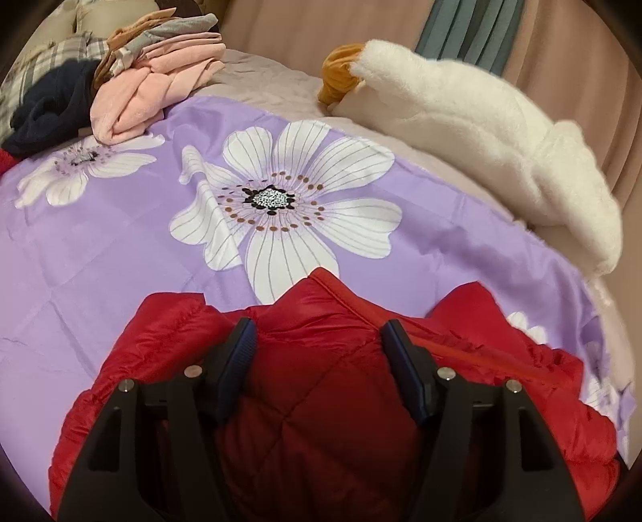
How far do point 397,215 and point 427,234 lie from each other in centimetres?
3.1

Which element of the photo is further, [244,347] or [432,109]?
[432,109]

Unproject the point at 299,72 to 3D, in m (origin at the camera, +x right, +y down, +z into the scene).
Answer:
(-0.087, -0.752, 0.754)

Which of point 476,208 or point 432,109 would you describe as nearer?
point 476,208

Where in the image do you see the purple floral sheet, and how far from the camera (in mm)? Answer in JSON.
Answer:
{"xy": [120, 249], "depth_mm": 125}

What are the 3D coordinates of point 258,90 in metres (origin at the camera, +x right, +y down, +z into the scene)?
(-0.108, -0.297, 0.339)

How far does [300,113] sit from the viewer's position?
0.898 ft

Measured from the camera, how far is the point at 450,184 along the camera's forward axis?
210 millimetres

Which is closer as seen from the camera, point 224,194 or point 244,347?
point 244,347

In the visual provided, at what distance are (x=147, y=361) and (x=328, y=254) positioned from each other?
12.7 centimetres

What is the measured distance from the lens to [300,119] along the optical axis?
0.834 feet

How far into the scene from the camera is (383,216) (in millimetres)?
202

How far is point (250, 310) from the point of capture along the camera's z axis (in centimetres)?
12.3

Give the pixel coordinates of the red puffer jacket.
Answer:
(321, 402)

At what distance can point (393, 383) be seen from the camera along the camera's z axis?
8.8 centimetres

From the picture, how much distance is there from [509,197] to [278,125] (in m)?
0.288

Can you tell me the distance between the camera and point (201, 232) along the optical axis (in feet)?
0.507

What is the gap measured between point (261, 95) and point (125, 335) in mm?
365

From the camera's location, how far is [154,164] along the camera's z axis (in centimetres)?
20.4
